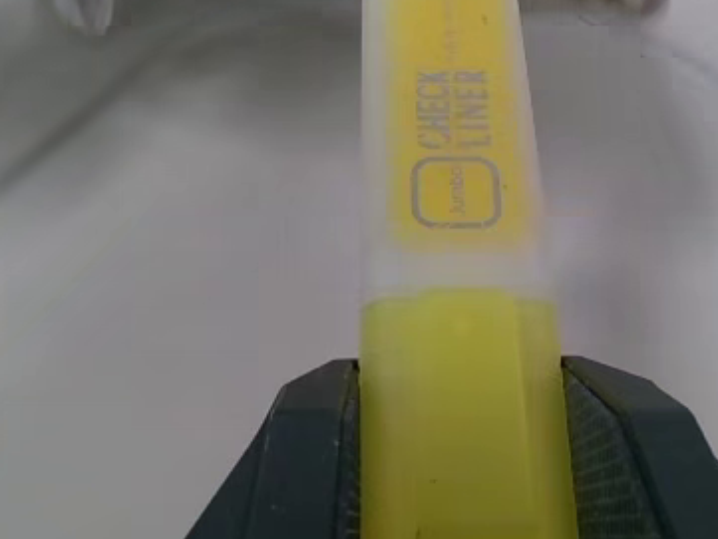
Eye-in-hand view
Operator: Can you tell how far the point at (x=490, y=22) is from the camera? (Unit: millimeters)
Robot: 124 mm.
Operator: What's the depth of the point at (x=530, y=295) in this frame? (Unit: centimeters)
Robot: 9.7 cm.
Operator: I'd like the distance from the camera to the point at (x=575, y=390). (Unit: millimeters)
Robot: 87 mm.
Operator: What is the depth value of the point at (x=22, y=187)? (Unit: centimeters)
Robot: 23.3 cm.
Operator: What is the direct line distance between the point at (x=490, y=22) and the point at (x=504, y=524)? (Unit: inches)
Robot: 3.1 in.
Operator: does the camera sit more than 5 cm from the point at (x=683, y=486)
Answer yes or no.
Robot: Yes.
